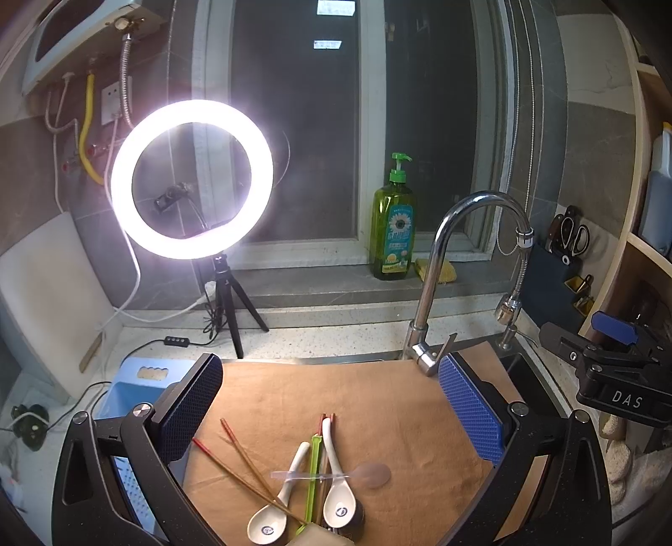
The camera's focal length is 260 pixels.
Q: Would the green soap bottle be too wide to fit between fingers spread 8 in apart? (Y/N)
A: N
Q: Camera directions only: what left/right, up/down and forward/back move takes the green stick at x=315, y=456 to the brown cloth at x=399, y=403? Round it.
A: 5 in right, 2 in up, 3 in forward
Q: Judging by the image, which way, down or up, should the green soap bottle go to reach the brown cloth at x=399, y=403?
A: down
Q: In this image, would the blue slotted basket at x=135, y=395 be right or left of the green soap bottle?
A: left
